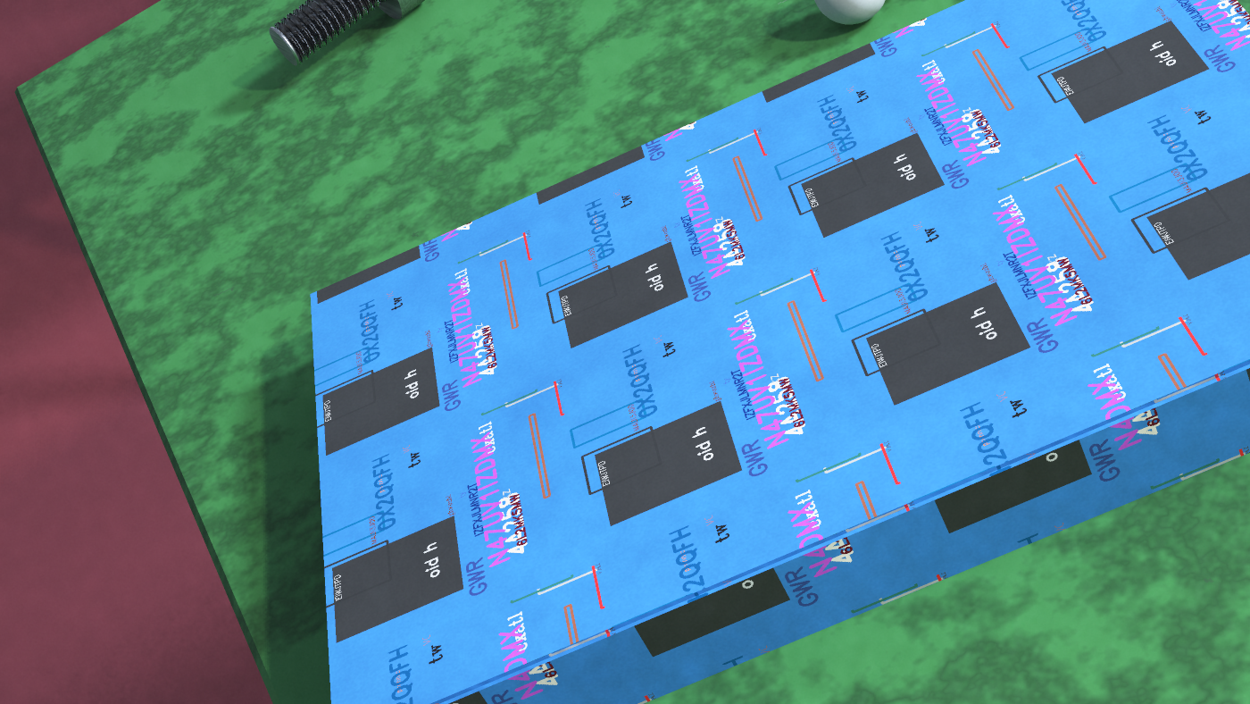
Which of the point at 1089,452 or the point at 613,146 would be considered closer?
the point at 1089,452

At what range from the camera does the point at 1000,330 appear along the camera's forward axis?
16.99 inches

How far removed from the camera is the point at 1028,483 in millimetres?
406

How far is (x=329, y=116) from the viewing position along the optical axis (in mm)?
669

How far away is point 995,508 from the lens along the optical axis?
40.8cm

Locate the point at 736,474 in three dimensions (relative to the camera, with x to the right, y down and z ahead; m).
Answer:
(0.023, 0.026, 0.431)

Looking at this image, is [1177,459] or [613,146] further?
[613,146]

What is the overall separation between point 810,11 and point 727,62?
0.03 metres

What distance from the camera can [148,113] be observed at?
725 mm

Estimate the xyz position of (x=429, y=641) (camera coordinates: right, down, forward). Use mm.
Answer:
(-41, 60, 431)

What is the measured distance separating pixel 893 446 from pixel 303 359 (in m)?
0.21

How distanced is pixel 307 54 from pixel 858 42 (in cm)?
20.2

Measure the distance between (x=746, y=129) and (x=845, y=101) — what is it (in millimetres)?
26

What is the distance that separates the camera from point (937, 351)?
0.43 meters

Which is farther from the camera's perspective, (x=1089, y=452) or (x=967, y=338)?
(x=967, y=338)

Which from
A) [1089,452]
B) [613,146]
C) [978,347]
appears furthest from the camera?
[613,146]

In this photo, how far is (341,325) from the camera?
533 millimetres

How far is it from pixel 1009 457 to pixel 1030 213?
0.07 meters

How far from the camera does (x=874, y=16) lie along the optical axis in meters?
0.58

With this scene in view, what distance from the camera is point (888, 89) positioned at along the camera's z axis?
513 millimetres

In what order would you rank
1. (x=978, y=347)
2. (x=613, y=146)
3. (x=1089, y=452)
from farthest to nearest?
1. (x=613, y=146)
2. (x=978, y=347)
3. (x=1089, y=452)

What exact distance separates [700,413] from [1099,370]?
88mm

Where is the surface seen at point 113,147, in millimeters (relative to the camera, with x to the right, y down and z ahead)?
(-176, -70, 716)
